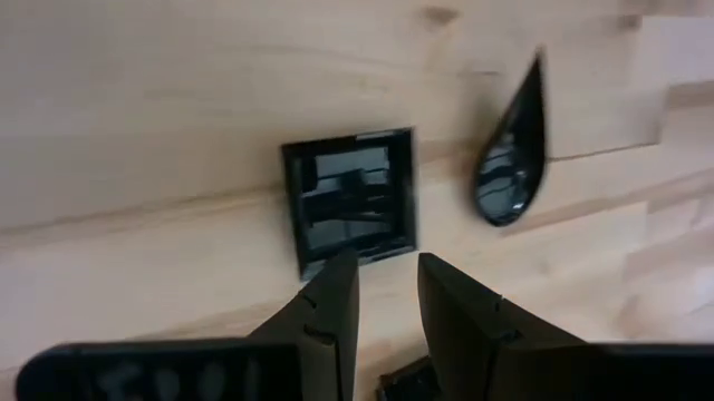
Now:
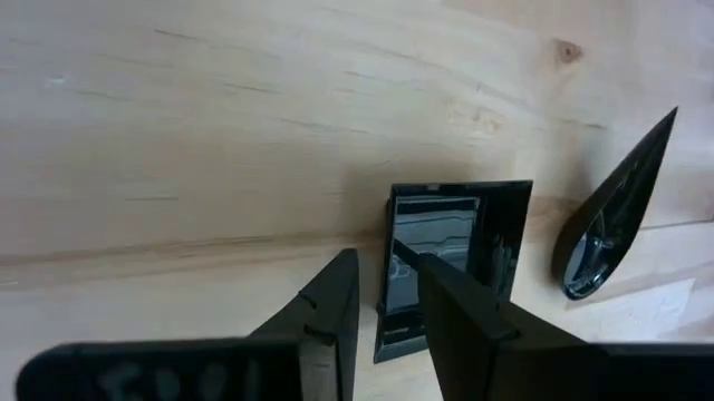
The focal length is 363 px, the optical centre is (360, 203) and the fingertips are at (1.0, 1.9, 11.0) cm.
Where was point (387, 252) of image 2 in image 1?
[293, 202]
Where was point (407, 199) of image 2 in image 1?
[303, 155]
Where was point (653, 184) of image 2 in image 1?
[542, 120]
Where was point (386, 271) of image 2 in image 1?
[296, 216]
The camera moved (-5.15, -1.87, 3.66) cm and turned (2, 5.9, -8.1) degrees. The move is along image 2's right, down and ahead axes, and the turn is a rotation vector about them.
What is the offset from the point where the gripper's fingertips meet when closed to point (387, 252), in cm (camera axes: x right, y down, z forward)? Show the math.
Match in image 1: (293, 202)
Lens distortion: small
Without the rotation = (293, 202) rotated by (-2, -5.9, 8.1) degrees = (254, 202)
Shift in x = 254 − 387 = -133 px
Pixels from centre = 254 − 360 = -106 px
Depth = (focal length × move right − pixels from centre × move ahead) ÷ shift = (363 × (-5.15) − (-106) × 3.66) ÷ (-133) = (-1869.45 − (-387.96)) ÷ (-133) = -1481.49 ÷ (-133) = 11.1 cm
Right of the camera = (x − centre x) × depth ÷ focal length = (387 − 360) × 11.1 ÷ 363 = 0.8 cm
Down from the camera = (y − centre y) × depth ÷ focal length = (252 − 203) × 11.1 ÷ 363 = 1.5 cm
Offset = (right, down, depth) − fingertips = (0.8, 1.5, 11.1) − (1.0, 1.9, 11.0) = (-0.2, -0.4, 0.1) cm
Between the fingers? yes
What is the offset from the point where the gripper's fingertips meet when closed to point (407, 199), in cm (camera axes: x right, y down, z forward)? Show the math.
Match in image 1: (303, 155)
Lens distortion: small
Without the rotation = (303, 155) rotated by (-2, -5.9, 8.1) degrees = (271, 157)
Shift in x = 271 − 407 = -136 px
Pixels from centre = 271 − 360 = -89 px
Depth = (focal length × move right − pixels from centre × move ahead) ÷ shift = (363 × (-5.15) − (-89) × 3.66) ÷ (-136) = (-1869.45 − (-325.74)) ÷ (-136) = -1543.71 ÷ (-136) = 11.4 cm
Right of the camera = (x − centre x) × depth ÷ focal length = (407 − 360) × 11.4 ÷ 363 = 1.5 cm
Down from the camera = (y − centre y) × depth ÷ focal length = (199 − 203) × 11.4 ÷ 363 = -0.1 cm
Offset = (right, down, depth) − fingertips = (1.5, -0.1, 11.4) − (1.0, 1.9, 11.0) = (0.5, -2.0, 0.4) cm
Between the fingers? maybe
